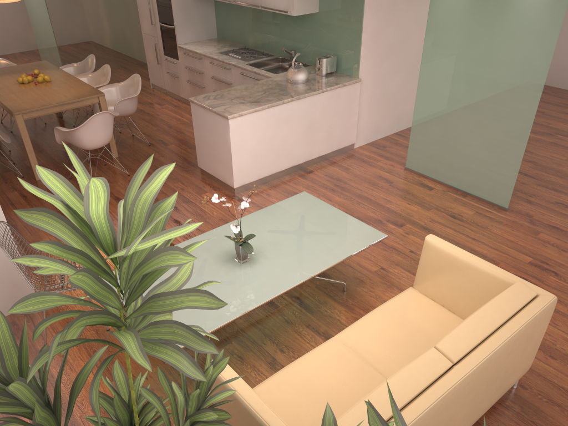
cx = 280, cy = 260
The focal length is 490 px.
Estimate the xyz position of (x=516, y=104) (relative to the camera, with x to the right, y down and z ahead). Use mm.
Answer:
(2199, -1451, 4555)

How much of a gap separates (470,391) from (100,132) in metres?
4.55

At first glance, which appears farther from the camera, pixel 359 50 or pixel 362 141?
pixel 362 141

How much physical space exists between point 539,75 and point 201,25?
16.8ft

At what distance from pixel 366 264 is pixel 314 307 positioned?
0.75 meters

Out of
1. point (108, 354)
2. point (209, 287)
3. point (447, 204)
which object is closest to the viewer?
point (209, 287)

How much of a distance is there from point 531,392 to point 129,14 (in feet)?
32.5

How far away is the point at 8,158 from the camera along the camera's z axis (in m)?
6.29

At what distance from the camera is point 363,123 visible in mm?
6290

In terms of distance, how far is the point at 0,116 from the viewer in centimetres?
758

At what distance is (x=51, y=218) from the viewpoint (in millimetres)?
1304

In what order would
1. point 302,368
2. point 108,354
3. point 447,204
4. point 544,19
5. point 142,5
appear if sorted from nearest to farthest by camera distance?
1. point 302,368
2. point 108,354
3. point 544,19
4. point 447,204
5. point 142,5

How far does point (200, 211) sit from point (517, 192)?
11.3ft

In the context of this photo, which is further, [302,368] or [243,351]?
[243,351]

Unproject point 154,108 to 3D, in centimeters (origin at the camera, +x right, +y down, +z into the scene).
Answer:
(-199, -240, 775)

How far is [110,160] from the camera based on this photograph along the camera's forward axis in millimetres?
5737

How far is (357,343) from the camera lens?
2.99 m

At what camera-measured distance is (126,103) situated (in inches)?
239

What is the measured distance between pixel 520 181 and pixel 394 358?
12.1 ft

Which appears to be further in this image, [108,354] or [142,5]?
[142,5]

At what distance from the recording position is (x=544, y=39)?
4157mm

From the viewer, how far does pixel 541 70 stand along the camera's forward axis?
4.27 metres

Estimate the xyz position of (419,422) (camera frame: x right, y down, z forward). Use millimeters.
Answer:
(602, 701, 2119)
